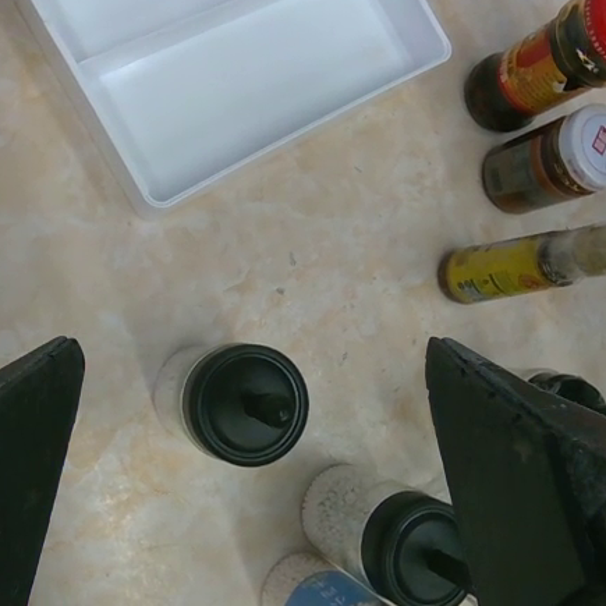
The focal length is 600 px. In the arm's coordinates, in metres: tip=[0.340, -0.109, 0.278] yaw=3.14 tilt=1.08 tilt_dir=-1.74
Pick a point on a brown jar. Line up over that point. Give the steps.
Brown jar: pixel (603, 41)
Where the gripper would land: (131, 371)
Gap right in the image: about 0.276 m
Gap up in the image: about 0.207 m
Image right, in the arm's axes = (cos(yaw), sin(yaw)) = (cos(3.14), sin(3.14)) = (-1.000, 0.002)
Image up, in the arm's axes = (-sin(yaw), cos(yaw)) = (-0.002, -1.000)
Move = gap right * image right + gap up * image up = 0.276 * (-1.000, 0.002) + 0.207 * (-0.002, -1.000) = (-0.276, -0.206) m
New position = tip + move = (0.340, -0.109) + (-0.276, -0.206) = (0.064, -0.315) m
Length of the move = sqrt((-0.276)^2 + (-0.206)^2) = 0.344 m
Already lined up (within 0.02 m)? 0.344 >= 0.02, so no
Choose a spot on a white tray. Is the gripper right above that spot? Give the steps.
White tray: pixel (226, 38)
Where the gripper would land: (131, 371)
Gap right in the image: about 0.059 m
Gap up in the image: about 0.242 m
Image right, in the arm's axes = (cos(yaw), sin(yaw)) = (cos(3.14), sin(3.14)) = (-1.000, 0.002)
Image up, in the arm's axes = (-sin(yaw), cos(yaw)) = (-0.002, -1.000)
Move = gap right * image right + gap up * image up = 0.059 * (-1.000, 0.002) + 0.242 * (-0.002, -1.000) = (-0.059, -0.242) m
New position = tip + move = (0.340, -0.109) + (-0.059, -0.242) = (0.281, -0.351) m
Length of the move = sqrt((-0.059)^2 + (-0.242)^2) = 0.249 m
Lined up (within 0.02 m)? 0.249 >= 0.02, so no
